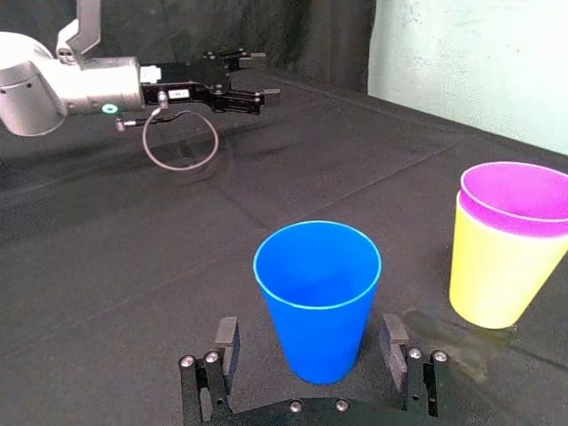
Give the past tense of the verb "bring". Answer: Brought
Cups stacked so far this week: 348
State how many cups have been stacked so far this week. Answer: 348 cups
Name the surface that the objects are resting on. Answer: A dark cloth-like surface
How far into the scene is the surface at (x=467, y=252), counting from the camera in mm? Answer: ~203mm
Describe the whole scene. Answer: A blue cup stands between the open jaws of a black gripper on a dark surface. To the right, a purple cup is nested inside a yellow one. Another robot arm with a black gripper and a looped cable reaches in from the upper left, and there is a pale panel at the upper right.
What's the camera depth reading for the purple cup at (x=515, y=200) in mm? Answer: ~221mm
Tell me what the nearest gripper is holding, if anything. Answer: It doesn't appear to be holding anything, though its open jaws are on either side of a blue cup.
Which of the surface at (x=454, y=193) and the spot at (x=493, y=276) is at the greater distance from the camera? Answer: the surface at (x=454, y=193)
